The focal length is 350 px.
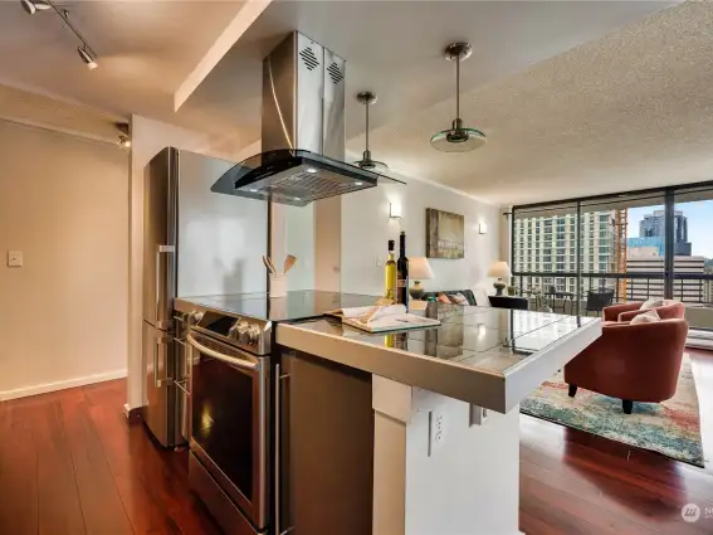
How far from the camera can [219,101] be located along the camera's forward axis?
2.30m

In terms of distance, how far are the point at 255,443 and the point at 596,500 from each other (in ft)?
5.49

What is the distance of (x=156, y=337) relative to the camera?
228cm

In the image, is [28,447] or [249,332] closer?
[249,332]

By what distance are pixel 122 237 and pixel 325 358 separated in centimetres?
335

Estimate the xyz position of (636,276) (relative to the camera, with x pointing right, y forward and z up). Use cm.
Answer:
(445, 542, -14)

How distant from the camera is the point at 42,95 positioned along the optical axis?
247cm

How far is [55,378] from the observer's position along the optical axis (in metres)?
3.20

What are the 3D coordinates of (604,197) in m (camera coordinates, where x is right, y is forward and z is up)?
(4.18, 5.79, 1.19)

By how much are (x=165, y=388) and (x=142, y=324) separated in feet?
2.03

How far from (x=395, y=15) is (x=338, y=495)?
5.80 ft

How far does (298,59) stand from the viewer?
1613 millimetres

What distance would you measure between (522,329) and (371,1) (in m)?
1.34

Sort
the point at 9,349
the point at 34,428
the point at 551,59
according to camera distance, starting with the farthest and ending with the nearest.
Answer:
the point at 9,349 > the point at 34,428 > the point at 551,59

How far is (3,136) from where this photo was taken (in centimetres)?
298

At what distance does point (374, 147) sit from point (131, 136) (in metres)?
2.21

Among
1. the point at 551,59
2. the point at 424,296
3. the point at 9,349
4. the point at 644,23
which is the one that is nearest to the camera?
the point at 644,23

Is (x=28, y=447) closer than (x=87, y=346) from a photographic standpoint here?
Yes

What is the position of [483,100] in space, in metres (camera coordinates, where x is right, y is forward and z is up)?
(0.95, 2.60, 1.25)

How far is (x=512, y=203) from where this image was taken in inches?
267

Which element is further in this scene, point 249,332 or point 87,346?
point 87,346

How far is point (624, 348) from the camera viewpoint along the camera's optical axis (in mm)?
2462

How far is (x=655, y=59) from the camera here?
202cm
